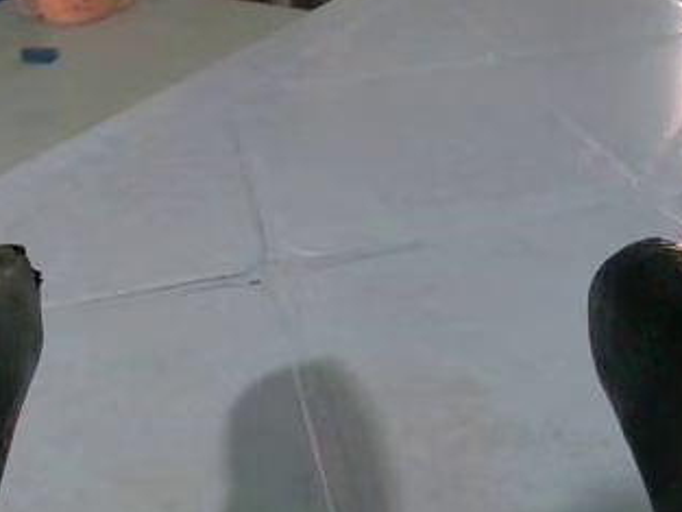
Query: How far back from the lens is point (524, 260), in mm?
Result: 232
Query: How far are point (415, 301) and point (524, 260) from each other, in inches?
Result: 1.4
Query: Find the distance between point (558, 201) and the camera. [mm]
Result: 258
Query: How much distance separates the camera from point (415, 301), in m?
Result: 0.216
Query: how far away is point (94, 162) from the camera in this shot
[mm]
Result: 285
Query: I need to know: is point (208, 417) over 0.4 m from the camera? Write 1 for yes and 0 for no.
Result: 0
